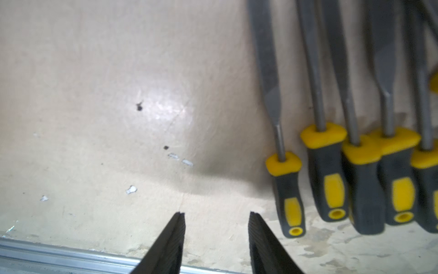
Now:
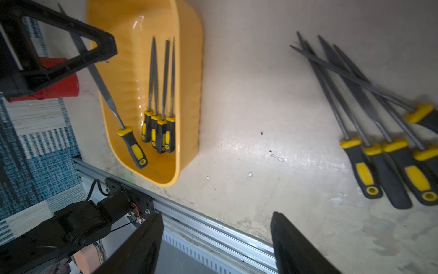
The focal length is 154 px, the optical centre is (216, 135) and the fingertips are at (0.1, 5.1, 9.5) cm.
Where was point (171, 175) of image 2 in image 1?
out of view
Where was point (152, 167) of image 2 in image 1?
out of view
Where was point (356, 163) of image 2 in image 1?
[326, 174]
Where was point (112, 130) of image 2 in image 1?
out of view
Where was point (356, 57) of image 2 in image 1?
out of view
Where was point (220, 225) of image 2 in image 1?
[101, 256]
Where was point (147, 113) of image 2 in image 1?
out of view
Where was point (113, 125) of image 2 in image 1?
out of view
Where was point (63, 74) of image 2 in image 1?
out of view
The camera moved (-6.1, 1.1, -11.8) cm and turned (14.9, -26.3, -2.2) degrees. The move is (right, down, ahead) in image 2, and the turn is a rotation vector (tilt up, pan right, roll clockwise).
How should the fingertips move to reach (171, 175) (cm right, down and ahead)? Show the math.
In image 1: out of view, so can't triangulate
Depth ≈ 24.8 cm
Right of the camera ≈ -7.3 cm
Down from the camera ≈ 5.9 cm
Offset = (right, down, depth) − fingertips = (-7.3, 5.9, 24.8) − (0.1, 5.1, 9.5) = (-7.4, 0.8, 15.3) cm
Would the fingertips close on that exact spot? no
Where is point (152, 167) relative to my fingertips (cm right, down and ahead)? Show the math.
In image 1: out of view, so can't triangulate
Depth ≈ 27.7 cm
Right of the camera ≈ -11.5 cm
Down from the camera ≈ 5.2 cm
Offset = (right, down, depth) − fingertips = (-11.5, 5.2, 27.7) − (0.1, 5.1, 9.5) = (-11.6, 0.1, 18.2) cm
Would the fingertips close on that exact spot? no
